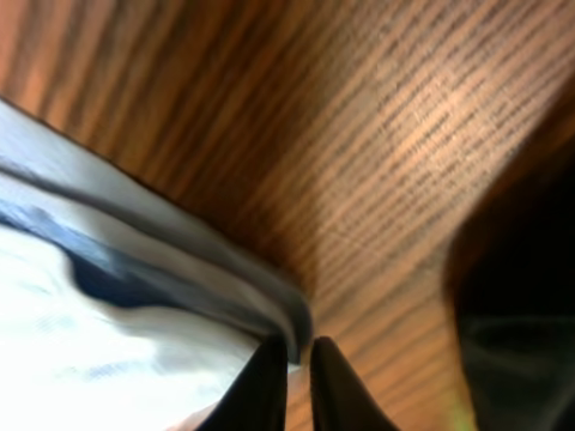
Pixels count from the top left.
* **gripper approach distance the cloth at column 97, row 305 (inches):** 0.2
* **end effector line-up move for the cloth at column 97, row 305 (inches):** left: 1.9, then up: 0.4
